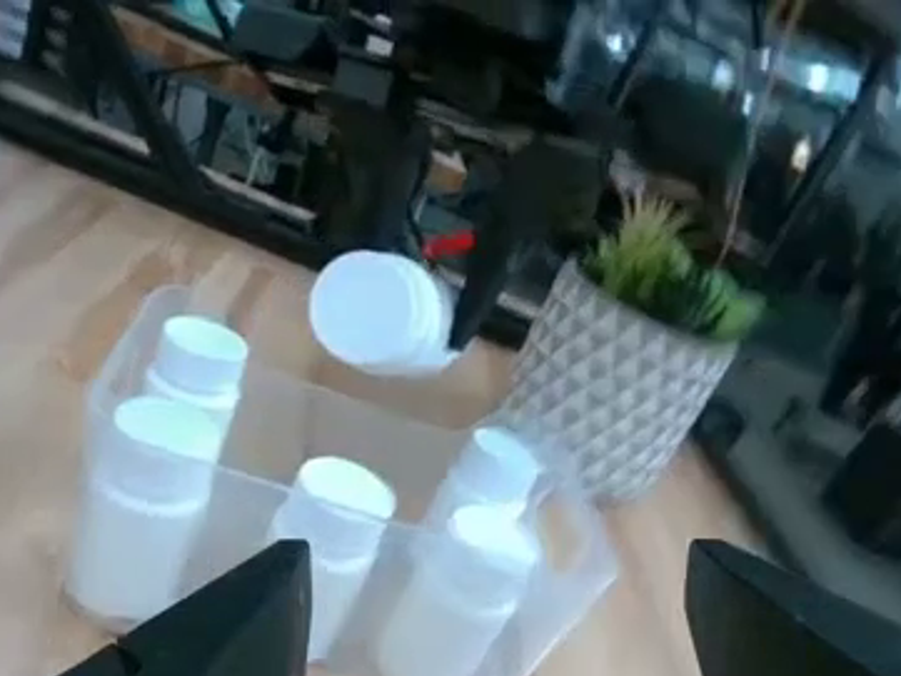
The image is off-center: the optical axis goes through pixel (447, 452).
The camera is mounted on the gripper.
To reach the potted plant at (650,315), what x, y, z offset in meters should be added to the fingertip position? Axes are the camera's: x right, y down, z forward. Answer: (0.125, -0.104, 0.413)
